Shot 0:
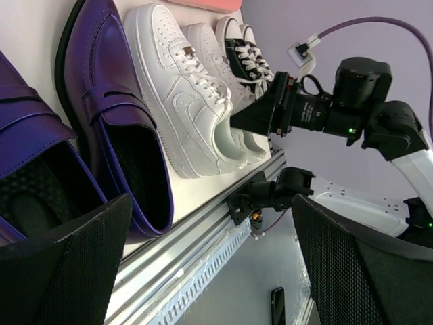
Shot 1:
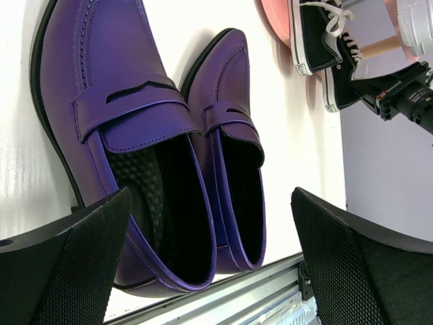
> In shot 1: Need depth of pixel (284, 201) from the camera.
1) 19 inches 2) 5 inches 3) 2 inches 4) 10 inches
1)
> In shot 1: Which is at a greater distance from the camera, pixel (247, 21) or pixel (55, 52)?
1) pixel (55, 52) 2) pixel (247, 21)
2)
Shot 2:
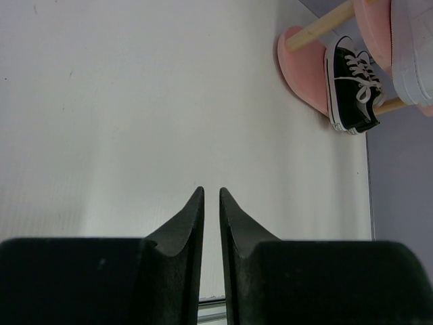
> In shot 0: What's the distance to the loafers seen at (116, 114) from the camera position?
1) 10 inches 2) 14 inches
1)
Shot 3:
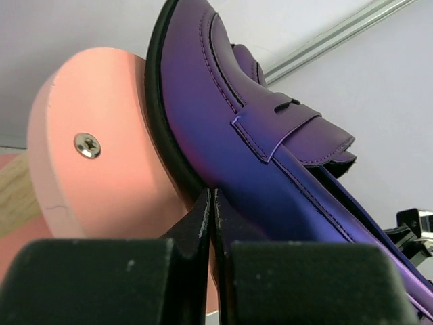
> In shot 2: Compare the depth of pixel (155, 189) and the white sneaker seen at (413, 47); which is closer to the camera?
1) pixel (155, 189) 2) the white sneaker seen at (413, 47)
1)
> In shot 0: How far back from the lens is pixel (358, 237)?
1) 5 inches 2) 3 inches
2)
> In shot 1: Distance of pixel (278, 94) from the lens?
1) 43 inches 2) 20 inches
2)
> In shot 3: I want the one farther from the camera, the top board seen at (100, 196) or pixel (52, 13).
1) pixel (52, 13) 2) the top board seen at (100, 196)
1)
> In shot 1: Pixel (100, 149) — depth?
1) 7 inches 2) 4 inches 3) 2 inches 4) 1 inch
1)
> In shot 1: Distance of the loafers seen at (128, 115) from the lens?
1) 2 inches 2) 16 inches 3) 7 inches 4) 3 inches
3)
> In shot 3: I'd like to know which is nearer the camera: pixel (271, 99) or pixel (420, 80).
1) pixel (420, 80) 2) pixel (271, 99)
2)
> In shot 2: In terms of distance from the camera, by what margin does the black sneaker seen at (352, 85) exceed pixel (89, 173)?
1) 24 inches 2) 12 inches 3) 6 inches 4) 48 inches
2)
